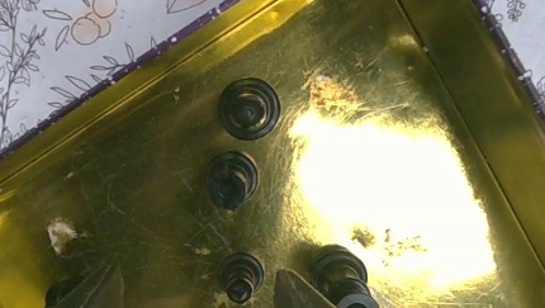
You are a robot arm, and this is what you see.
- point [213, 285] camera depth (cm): 18
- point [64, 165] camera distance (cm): 18
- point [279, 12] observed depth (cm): 18
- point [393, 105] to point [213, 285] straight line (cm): 8
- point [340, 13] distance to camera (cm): 18
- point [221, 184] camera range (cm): 16
